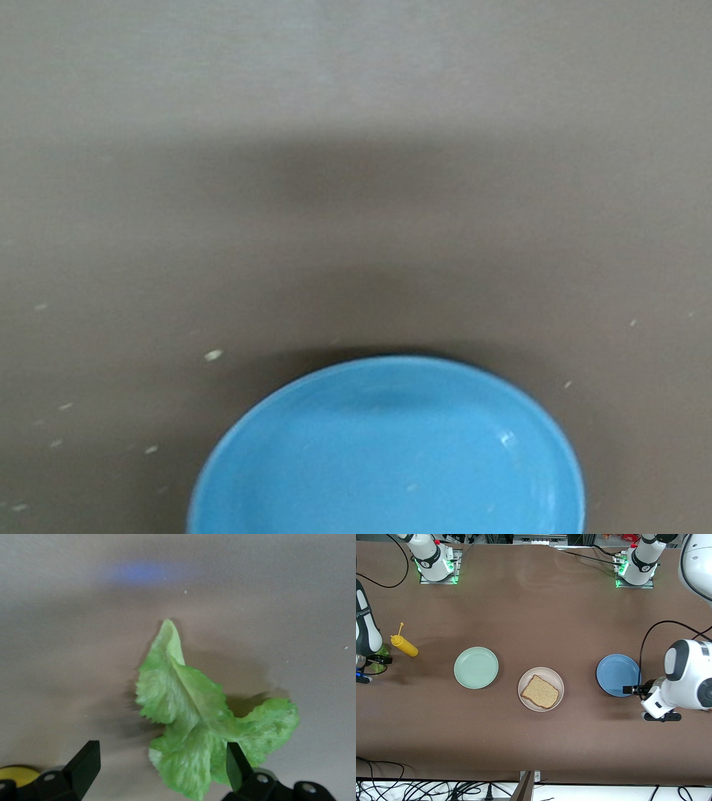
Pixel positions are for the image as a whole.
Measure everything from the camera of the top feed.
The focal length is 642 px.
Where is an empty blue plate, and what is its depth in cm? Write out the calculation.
Pixel: (387, 501)
Edges: (187, 520), (584, 520)
Size in the image = 584 - 187 = 397 px
Actual size ≈ 20.2 cm
Distance = focal length × actual size / size in the image = 642 × 20.2 / 397 = 32.7 cm
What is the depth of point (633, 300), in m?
0.323
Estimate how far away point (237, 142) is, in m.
0.278
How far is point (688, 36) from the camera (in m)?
0.283
